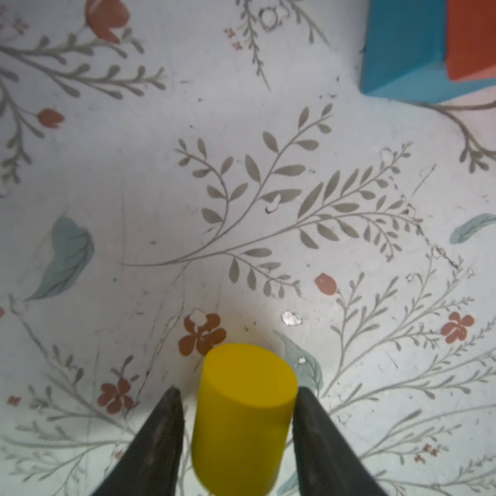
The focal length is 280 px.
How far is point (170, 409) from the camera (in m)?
0.082
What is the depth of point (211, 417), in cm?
7.7
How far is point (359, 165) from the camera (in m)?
0.095
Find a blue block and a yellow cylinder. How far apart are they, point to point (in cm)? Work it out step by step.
Blue block: pixel (406, 33), depth ≈ 7.3 cm
Yellow cylinder: pixel (249, 381), depth ≈ 8.2 cm
Difference in the image plane ≈ 9.9 cm
Depth difference = 8.2 - 7.3 = 0.9 cm
Straight-line distance = sqrt(difference in the image plane^2 + depth difference^2) = sqrt(9.9^2 + 0.9^2) = 9.9 cm
